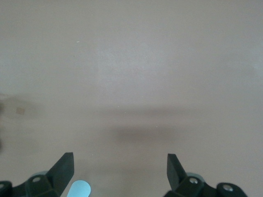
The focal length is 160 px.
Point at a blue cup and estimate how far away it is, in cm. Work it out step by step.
Pixel: (79, 189)
Edges: (70, 188), (90, 188)
Apparent size = 90 - 70 = 20 px
Actual size ≈ 7.4 cm
Distance from the camera = focal length × actual size / apparent size = 160 × 7.4 / 20 = 59.2 cm
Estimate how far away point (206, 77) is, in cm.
54.9
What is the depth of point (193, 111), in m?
0.561
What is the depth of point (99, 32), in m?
0.537
